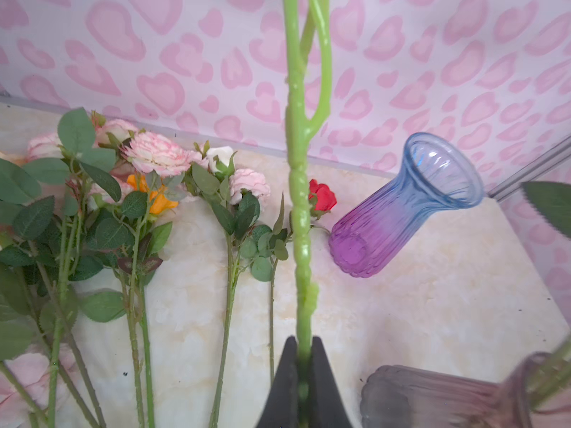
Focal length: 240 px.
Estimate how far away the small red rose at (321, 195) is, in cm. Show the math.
Actual span ≈ 6.0 cm
Opposite edges: (312, 179), (329, 210)
Apparent span = sqrt((329 - 312)^2 + (210 - 179)^2) = 35 px
Depth = focal length * actual span / apparent span = 240 * 6.0 / 35 = 41.1 cm
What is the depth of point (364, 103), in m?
0.47
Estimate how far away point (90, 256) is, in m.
0.29
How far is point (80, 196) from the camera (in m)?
0.29
